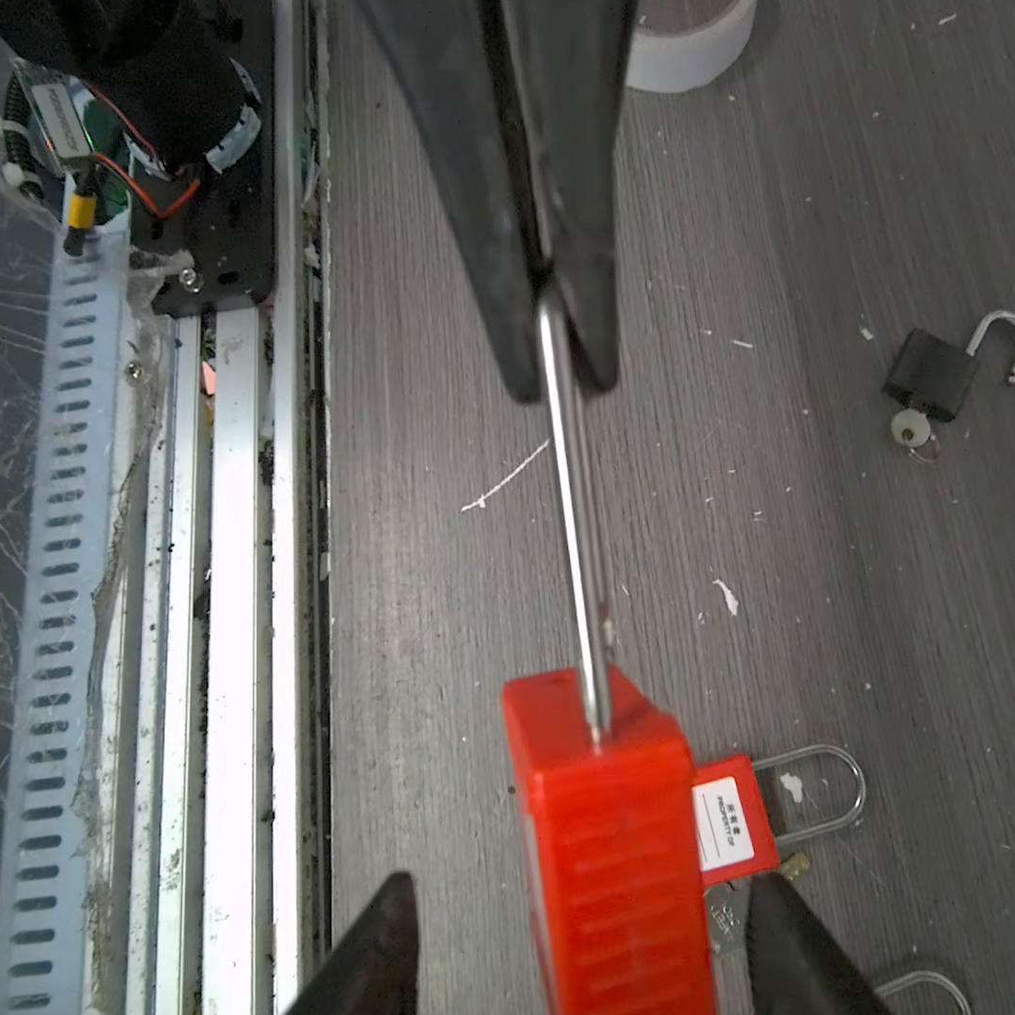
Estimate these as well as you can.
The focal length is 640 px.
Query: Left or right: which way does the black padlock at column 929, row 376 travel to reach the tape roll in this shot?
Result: left
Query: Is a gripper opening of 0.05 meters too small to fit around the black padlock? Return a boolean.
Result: False
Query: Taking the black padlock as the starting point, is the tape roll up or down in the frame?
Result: up
